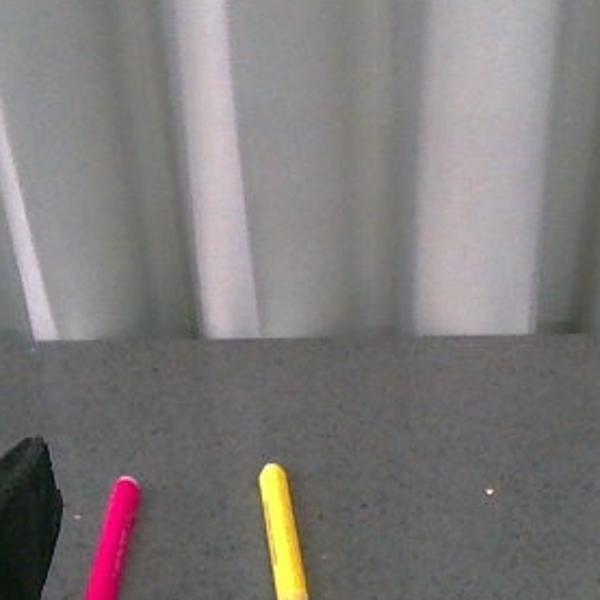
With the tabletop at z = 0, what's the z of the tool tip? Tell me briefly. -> I'd estimate 11.4 in.
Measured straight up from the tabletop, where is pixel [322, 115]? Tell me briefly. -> It's 6.7 in up.
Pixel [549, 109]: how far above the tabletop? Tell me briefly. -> It's 7.1 in up.
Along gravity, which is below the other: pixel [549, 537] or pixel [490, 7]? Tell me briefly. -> Pixel [549, 537] is lower.
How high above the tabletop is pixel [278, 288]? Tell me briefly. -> It's 1.6 in up.
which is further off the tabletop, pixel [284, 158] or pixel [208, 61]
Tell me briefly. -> Pixel [208, 61] is higher.
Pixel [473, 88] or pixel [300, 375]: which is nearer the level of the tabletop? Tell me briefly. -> It's pixel [300, 375].
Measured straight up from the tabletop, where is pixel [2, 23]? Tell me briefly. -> It's 9.6 in up.
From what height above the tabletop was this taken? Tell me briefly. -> The camera is at 14.0 in.
